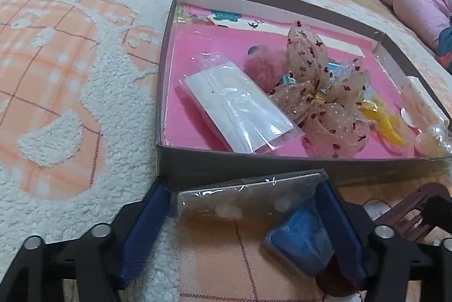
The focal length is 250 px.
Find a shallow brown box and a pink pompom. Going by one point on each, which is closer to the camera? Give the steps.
Shallow brown box: pixel (185, 168), depth ~ 11.1 cm
Pink pompom: pixel (265, 64), depth ~ 17.8 cm
Compare the depths: 11.1 < 17.8
Closer to the camera: shallow brown box
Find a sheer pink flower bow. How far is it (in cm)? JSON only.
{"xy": [320, 99], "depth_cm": 17.8}
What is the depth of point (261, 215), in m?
0.12
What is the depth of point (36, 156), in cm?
10.6
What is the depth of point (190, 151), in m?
0.10
